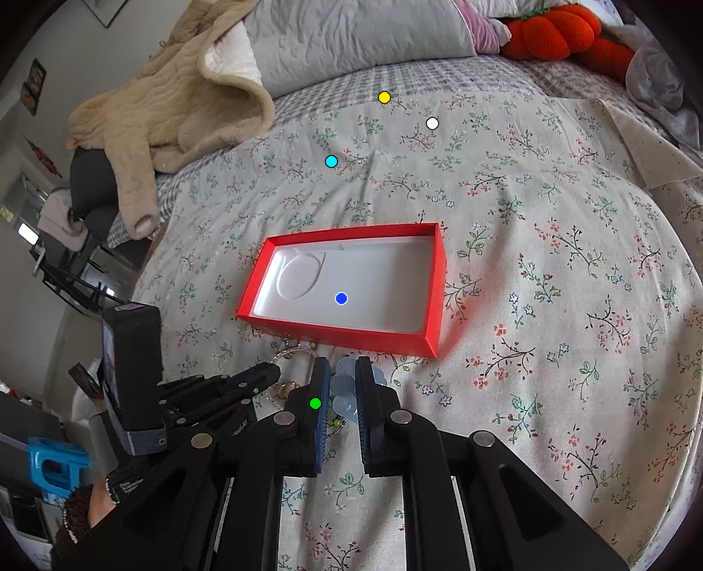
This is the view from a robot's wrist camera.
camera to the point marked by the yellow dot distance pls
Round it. 0.39 m
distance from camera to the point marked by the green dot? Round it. 0.09 m
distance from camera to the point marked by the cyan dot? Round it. 0.42 m
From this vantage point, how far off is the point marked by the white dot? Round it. 0.34 m
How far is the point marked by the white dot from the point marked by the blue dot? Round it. 0.32 m
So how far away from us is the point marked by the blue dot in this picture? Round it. 0.23 m
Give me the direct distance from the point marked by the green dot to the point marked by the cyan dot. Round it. 0.42 m
